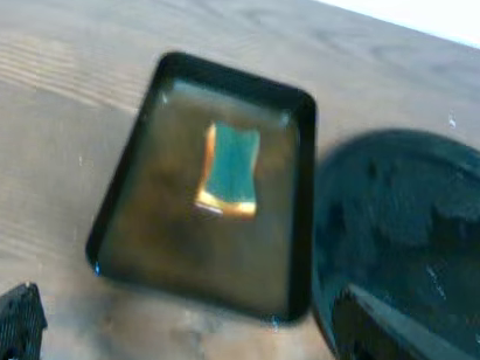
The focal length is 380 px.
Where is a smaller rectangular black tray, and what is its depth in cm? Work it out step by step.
Pixel: (152, 228)
Edge pixels: (120, 158), (312, 210)
Apparent span = √((312 - 120)² + (210 - 158)²) = 199 px
Real span ≈ 19.2 cm
Distance = focal length · real span / apparent span = 380 · 19.2 / 199 = 36.7 cm
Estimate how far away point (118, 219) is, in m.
0.350
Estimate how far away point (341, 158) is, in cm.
43.2
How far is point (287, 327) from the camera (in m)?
0.326
